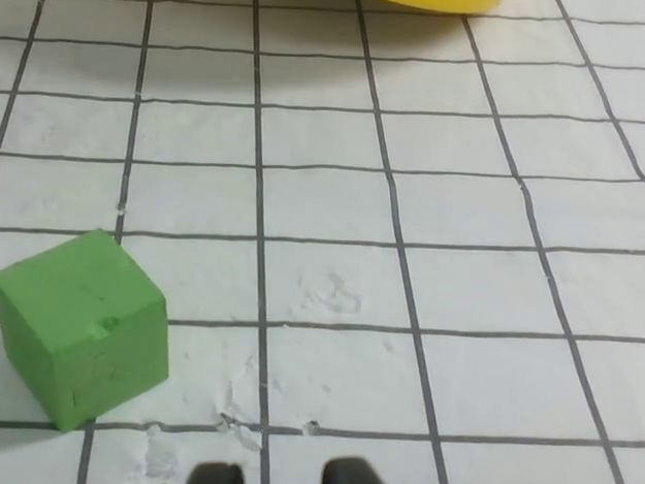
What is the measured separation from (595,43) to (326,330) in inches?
8.83

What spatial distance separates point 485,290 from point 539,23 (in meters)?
0.19

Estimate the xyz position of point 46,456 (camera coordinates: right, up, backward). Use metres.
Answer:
(-0.073, -0.057, -0.241)

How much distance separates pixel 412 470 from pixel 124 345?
0.276 ft

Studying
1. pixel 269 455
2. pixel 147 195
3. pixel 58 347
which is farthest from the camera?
pixel 147 195

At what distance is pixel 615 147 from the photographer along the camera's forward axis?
37.8 cm

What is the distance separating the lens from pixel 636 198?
1.162 ft

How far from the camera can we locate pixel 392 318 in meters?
0.29

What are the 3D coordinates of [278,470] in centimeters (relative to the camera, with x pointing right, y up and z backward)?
(-1.2, -6.1, -24.7)

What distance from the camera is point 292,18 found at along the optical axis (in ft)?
1.41

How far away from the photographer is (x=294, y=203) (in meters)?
0.33

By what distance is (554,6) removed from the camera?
0.46 meters

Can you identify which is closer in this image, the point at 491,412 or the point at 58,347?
the point at 58,347

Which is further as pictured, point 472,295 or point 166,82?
point 166,82

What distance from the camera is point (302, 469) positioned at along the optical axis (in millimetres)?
248

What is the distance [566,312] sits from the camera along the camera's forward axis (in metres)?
0.31

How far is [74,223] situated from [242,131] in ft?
0.27

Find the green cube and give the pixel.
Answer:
[81, 326]
